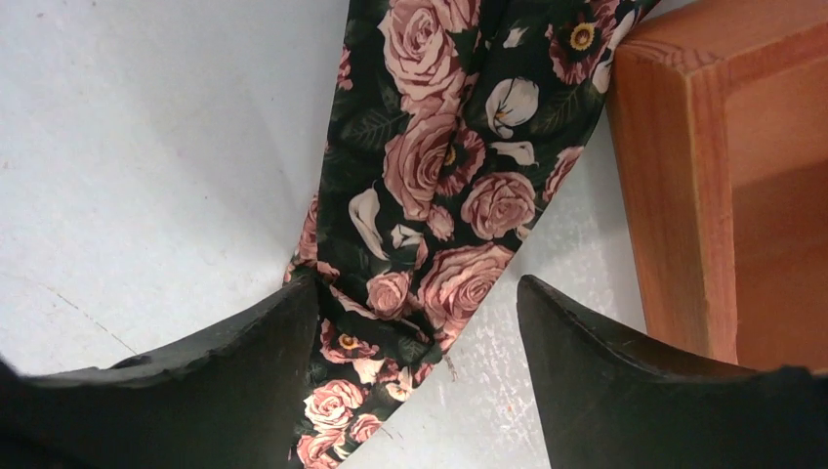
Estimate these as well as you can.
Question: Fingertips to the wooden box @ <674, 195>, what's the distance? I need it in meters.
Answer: The wooden box @ <674, 195> is 0.084 m away.

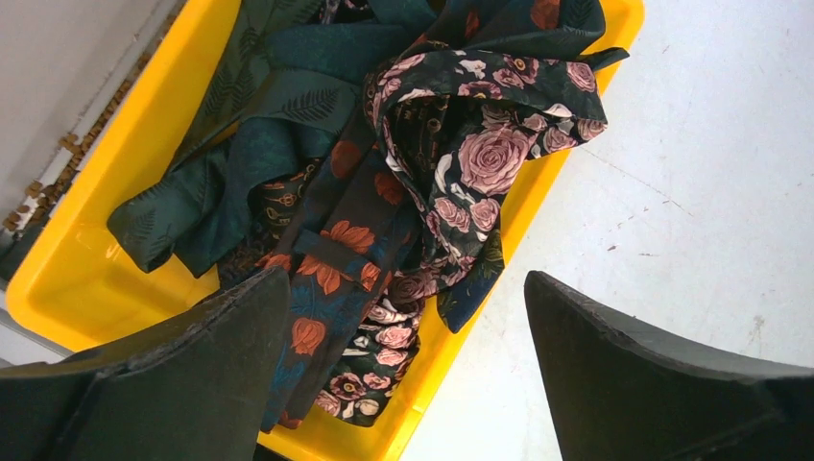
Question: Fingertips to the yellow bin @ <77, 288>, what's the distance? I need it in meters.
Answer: The yellow bin @ <77, 288> is 0.238 m away.

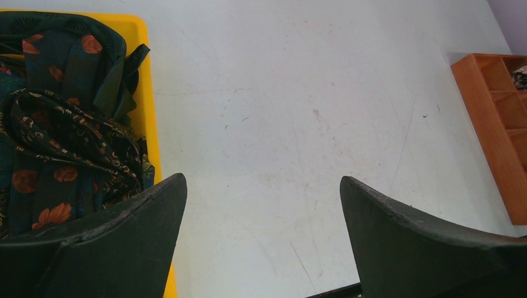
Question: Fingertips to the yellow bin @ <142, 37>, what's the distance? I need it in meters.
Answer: The yellow bin @ <142, 37> is 0.276 m away.

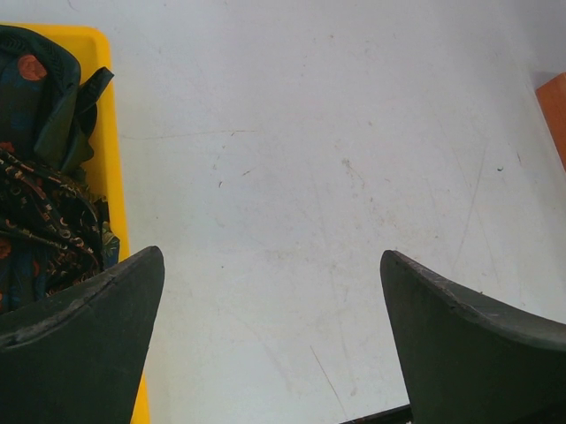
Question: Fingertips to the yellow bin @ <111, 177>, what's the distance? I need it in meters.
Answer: The yellow bin @ <111, 177> is 0.204 m away.

